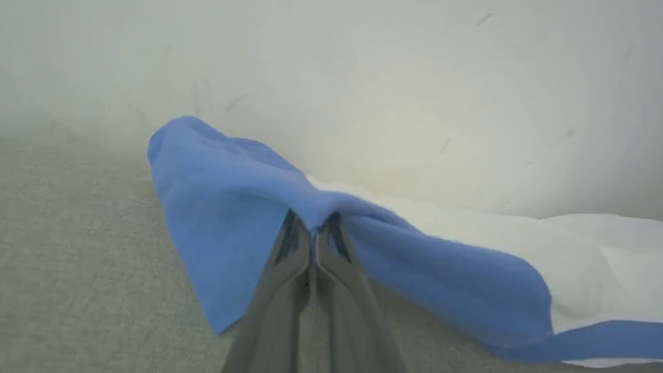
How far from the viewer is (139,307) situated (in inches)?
6.44

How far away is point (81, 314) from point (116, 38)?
253mm

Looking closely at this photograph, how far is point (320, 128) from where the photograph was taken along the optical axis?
1.156 ft

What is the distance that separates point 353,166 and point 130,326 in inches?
10.78

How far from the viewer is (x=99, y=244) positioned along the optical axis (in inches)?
7.25

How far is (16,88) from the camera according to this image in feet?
1.079

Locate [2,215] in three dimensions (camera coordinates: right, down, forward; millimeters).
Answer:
(-192, 17, 184)

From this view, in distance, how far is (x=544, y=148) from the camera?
0.362 metres

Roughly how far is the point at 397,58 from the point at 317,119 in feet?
0.328

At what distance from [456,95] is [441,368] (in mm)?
244

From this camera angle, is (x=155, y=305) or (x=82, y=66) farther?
(x=82, y=66)

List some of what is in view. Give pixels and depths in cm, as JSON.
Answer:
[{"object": "pale wall", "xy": [366, 32], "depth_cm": 28.1}]

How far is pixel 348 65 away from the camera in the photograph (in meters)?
0.302

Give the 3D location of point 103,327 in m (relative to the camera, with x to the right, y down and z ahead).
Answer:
(-0.106, 0.066, 0.153)

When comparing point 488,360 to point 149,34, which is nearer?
point 488,360

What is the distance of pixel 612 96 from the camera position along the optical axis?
31.5 cm

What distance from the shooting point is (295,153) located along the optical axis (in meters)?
0.375
